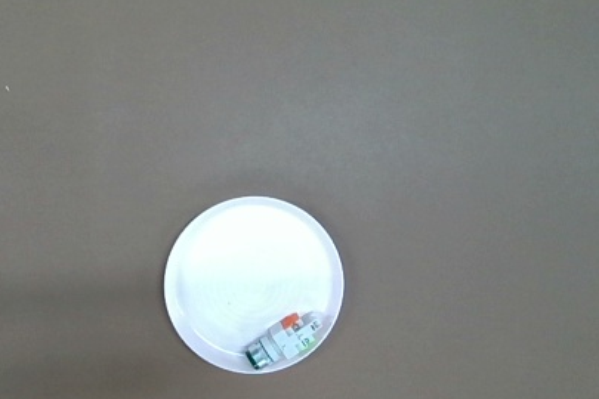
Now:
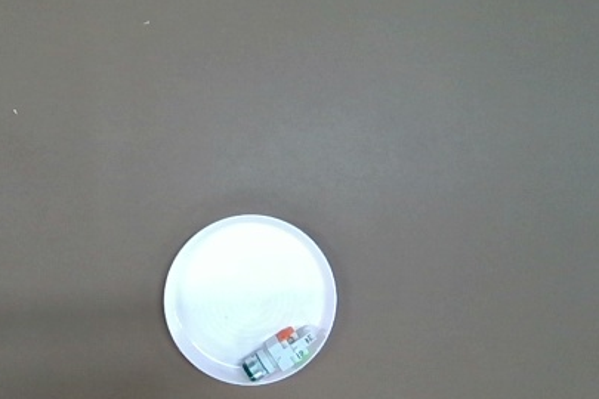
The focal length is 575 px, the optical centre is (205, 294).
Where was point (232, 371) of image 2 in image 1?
[235, 359]
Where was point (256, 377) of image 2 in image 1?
[260, 365]
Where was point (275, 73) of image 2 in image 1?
[281, 46]
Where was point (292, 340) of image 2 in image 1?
[297, 327]
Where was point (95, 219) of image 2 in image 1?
[92, 201]
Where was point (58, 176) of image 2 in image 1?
[53, 156]
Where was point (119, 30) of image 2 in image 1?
[115, 1]
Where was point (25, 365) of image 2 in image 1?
[22, 353]
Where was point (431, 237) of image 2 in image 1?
[442, 219]
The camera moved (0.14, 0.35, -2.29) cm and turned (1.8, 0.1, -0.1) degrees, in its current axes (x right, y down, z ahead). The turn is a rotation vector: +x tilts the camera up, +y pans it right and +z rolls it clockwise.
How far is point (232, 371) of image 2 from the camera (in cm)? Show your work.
Same point in image 1: (235, 359)
Lens distortion: small
Corrected for the turn = (235, 359) rotated by (-1.8, -0.1, 0.1) degrees = (234, 377)
Parallax in y = 377 - 371 = 6 px, too small to triangulate
Depth ~ 63.1 cm
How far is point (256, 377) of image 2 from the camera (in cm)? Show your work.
Same point in image 1: (260, 365)
Lens distortion: small
Corrected for the turn = (260, 365) rotated by (-1.8, -0.1, 0.1) degrees = (259, 383)
Parallax in y = 383 - 377 = 6 px, too small to triangulate
Depth ~ 61.5 cm
